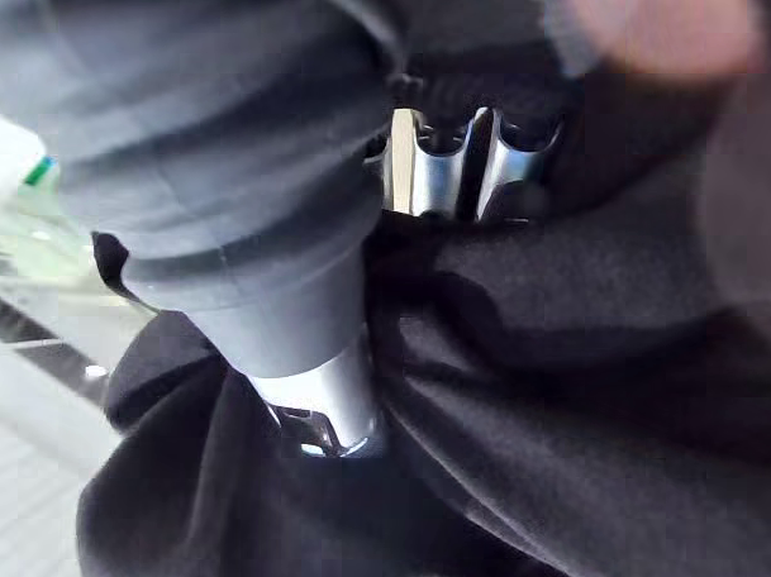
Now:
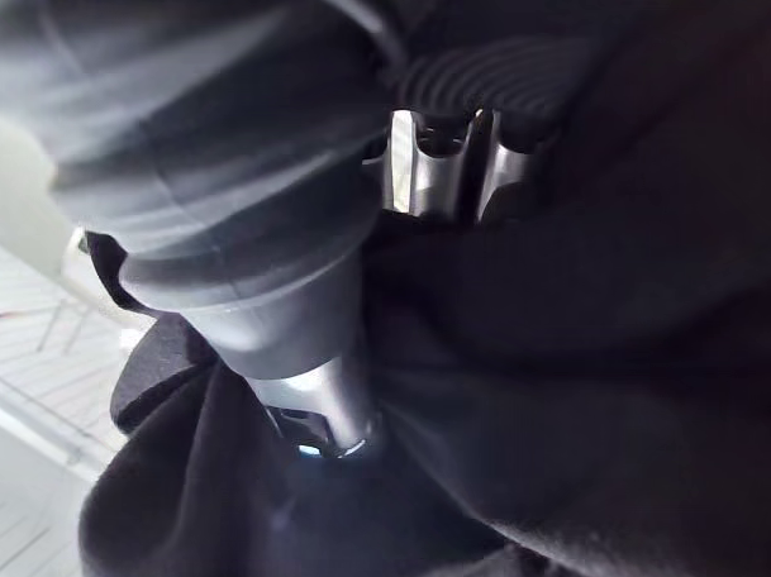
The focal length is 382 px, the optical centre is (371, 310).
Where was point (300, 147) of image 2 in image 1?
on the gripper
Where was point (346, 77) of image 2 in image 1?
on the gripper
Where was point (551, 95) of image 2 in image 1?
on the gripper
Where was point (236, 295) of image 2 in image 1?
moved
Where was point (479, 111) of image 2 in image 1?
on the gripper
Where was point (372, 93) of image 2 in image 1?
on the gripper
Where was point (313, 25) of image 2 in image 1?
on the gripper
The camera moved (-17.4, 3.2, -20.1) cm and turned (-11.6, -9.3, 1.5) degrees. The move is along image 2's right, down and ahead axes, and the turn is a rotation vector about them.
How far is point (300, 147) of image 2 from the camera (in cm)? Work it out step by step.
Same point in image 1: it moves with the camera, so can't triangulate
Depth ~ 4.4 cm
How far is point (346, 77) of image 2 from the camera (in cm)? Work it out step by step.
Same point in image 1: it moves with the camera, so can't triangulate
Depth ~ 4.5 cm
